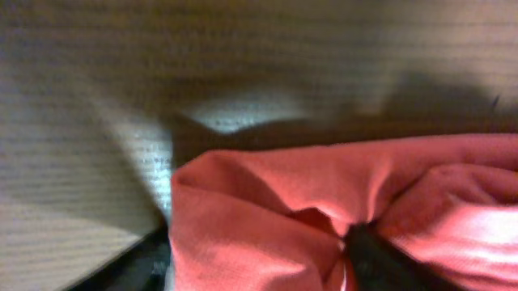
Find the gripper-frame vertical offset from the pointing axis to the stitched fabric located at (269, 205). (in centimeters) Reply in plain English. In the end effector frame, the vertical misalignment between the approach axis and the stitched fabric located at (269, 205) is 2.4 centimeters up.
